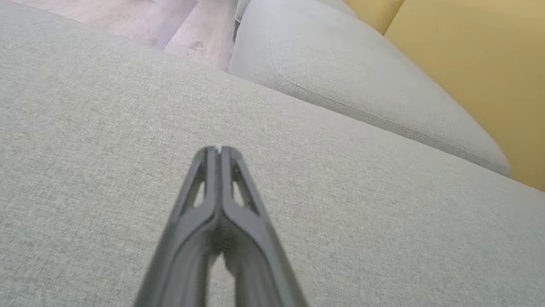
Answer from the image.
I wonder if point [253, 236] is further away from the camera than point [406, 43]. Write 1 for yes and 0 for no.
0

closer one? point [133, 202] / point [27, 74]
Point [133, 202]

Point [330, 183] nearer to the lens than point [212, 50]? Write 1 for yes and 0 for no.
1

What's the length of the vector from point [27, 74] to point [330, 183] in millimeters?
267 mm

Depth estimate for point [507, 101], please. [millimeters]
928 mm

